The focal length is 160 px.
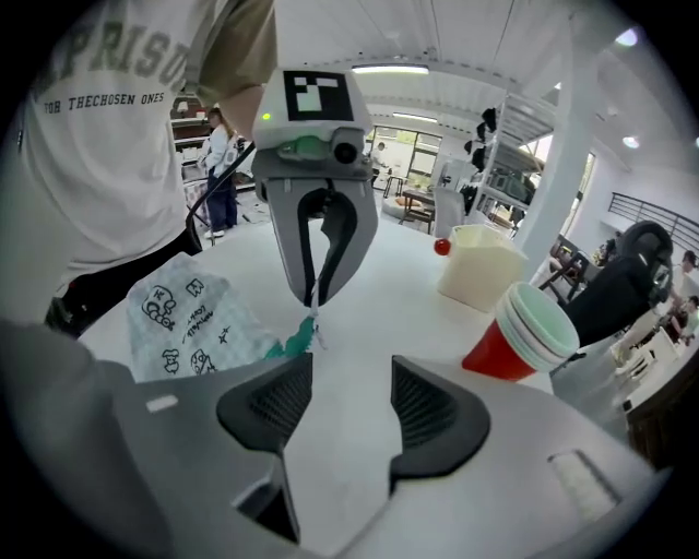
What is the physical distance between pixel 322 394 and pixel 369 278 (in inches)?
6.82

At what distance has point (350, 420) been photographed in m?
0.103

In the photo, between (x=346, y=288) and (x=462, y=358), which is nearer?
(x=462, y=358)

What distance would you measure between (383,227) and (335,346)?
0.376 m

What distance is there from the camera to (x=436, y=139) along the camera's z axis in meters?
3.389

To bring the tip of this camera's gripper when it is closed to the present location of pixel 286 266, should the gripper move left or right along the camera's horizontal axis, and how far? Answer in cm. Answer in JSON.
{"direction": "left", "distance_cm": 4.0}

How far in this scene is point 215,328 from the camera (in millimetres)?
118

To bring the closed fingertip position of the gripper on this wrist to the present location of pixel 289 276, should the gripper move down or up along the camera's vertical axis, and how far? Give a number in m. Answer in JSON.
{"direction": "up", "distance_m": 0.051}

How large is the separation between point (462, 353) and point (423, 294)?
10.3 centimetres

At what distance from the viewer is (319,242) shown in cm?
33.0

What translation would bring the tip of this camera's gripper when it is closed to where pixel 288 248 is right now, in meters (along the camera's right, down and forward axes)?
(-0.039, -0.072, 0.006)

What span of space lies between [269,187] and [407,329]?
19.9 centimetres

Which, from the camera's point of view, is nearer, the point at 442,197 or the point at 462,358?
the point at 462,358

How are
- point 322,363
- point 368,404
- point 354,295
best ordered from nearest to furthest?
point 368,404 < point 322,363 < point 354,295

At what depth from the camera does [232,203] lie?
6.337ft

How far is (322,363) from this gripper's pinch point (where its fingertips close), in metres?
0.050

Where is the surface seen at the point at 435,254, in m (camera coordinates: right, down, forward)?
(0.192, -0.046, 0.360)

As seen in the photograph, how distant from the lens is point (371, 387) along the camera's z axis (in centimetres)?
12.8

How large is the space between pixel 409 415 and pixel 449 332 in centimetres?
15.2

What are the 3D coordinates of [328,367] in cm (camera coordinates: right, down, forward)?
(-2.3, 8.5, 13.8)

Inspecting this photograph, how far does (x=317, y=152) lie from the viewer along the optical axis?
0.109 m

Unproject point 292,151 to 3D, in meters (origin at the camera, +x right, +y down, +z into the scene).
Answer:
(-0.047, -0.096, 0.106)

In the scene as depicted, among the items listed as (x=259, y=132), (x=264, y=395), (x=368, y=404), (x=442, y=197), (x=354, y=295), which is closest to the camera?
(x=264, y=395)

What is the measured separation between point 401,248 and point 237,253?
33.1 centimetres

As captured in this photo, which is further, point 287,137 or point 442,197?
point 442,197

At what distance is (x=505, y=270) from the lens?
176 mm

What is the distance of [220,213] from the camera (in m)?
1.817
